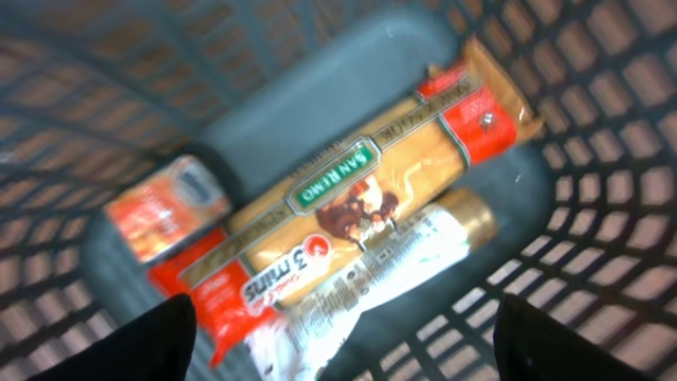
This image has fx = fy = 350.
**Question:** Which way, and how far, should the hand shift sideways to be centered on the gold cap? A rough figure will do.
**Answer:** right by 4 inches

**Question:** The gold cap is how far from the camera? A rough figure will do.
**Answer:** 10 inches

